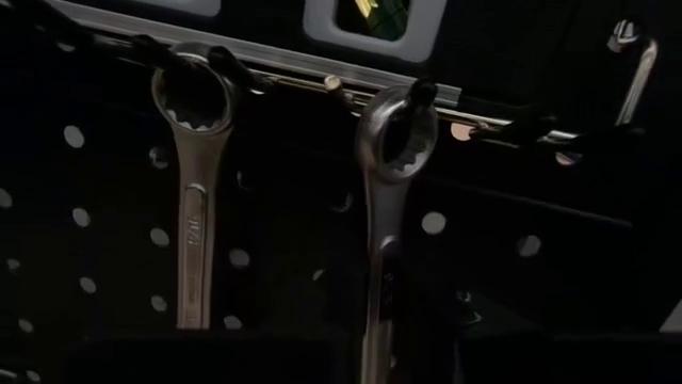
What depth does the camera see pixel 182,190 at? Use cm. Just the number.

11.4

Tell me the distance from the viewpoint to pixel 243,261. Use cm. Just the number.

12.9

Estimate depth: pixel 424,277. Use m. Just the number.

0.079

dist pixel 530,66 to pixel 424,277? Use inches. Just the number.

2.5

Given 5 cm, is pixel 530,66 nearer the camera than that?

no

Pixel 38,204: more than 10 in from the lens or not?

no

